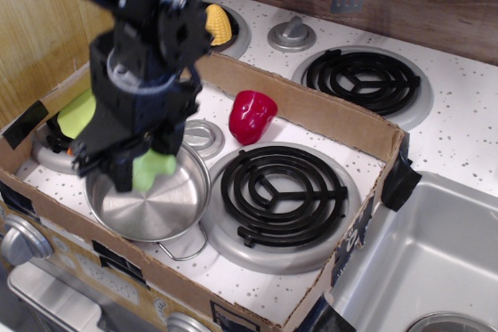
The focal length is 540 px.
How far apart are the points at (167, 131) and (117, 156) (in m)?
0.04
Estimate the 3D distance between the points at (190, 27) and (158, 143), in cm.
12.9
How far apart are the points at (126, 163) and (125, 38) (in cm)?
9.3
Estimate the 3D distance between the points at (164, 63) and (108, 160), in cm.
8.4
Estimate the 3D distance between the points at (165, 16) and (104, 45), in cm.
7.7
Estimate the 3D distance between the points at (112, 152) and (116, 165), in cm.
0.9
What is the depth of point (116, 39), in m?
0.29
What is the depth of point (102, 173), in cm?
38.8
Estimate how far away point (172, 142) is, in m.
0.37
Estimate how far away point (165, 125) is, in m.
0.37
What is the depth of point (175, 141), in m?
0.38
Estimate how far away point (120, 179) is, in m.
0.36
